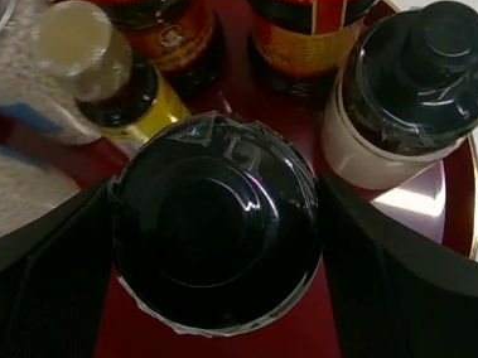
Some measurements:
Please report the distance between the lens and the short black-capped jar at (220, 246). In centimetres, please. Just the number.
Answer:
12.1
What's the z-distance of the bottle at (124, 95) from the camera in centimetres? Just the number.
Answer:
19.3
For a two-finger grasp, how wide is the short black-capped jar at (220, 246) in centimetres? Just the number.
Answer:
5.3
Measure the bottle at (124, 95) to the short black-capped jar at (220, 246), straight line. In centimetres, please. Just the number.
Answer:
9.1
